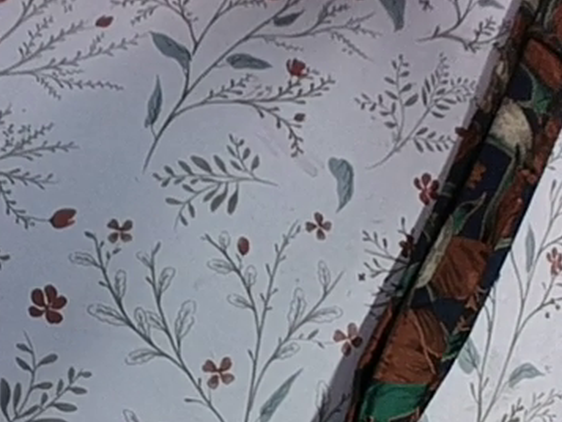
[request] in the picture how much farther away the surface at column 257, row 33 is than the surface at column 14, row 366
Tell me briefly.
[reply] 8.5 cm, approximately.
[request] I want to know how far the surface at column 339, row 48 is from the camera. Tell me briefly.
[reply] Around 29.5 cm.
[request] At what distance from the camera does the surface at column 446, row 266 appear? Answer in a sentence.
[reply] The depth is 25.5 cm.
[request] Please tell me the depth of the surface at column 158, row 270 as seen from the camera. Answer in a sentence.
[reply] I'd estimate 22.9 cm.
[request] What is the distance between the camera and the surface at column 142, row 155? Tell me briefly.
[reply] Estimated at 24.3 cm.
